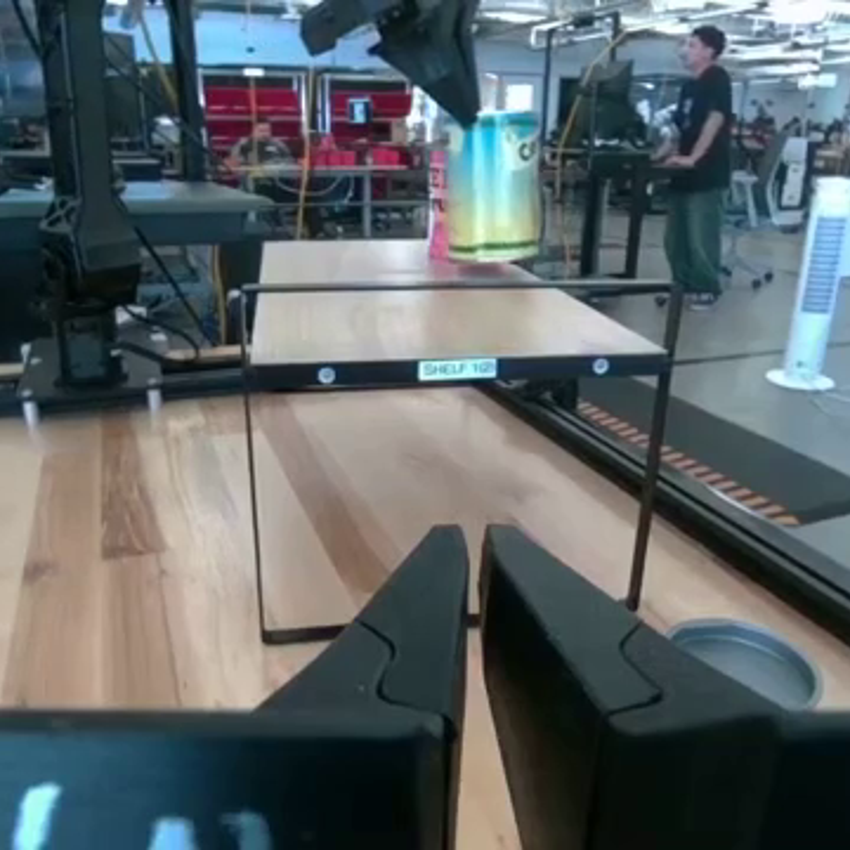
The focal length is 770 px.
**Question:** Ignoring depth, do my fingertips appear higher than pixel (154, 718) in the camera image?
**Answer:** Yes.

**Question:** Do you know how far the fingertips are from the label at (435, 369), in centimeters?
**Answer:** 24.5 cm.

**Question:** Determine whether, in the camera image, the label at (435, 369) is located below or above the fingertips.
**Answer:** Above.

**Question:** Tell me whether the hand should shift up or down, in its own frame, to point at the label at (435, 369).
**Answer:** Down.

